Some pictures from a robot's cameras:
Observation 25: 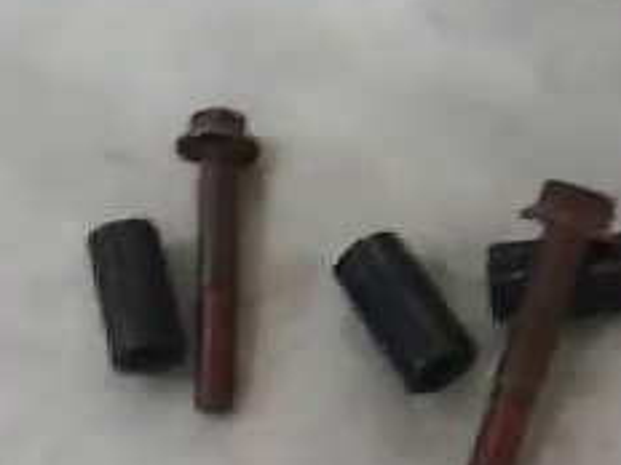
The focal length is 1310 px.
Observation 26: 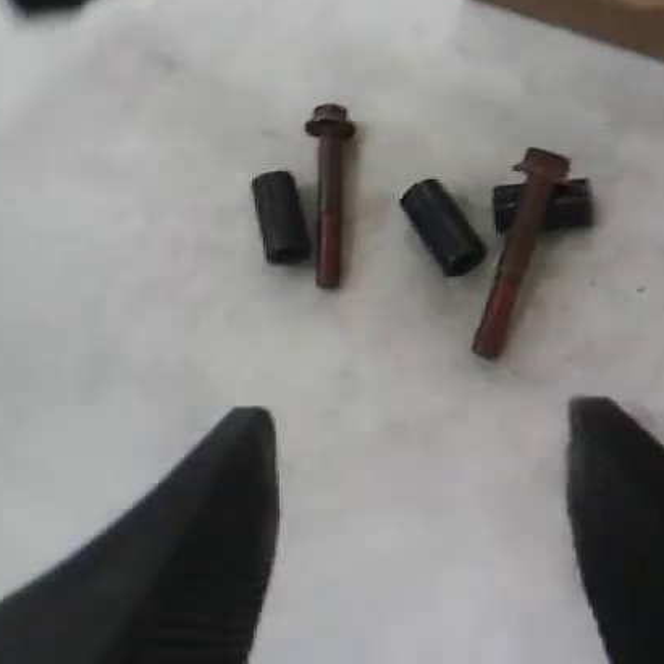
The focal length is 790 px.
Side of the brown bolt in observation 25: right.
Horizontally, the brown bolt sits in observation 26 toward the right.
